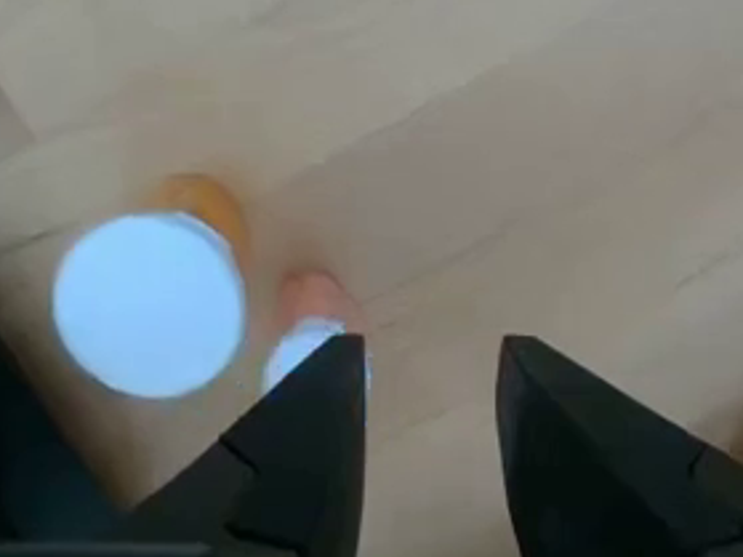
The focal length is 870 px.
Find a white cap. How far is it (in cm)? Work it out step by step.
Position in the image: (147, 299)
Endpoints: (54, 305), (243, 305)
Size in pixels = 243 - 54 = 189 px
Real size ≈ 4.5 cm
Depth = focal length · real size / size in pixels = 870 · 4.5 / 189 = 20.7 cm
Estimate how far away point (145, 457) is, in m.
0.289
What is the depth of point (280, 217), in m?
0.273
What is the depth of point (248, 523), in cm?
6.1
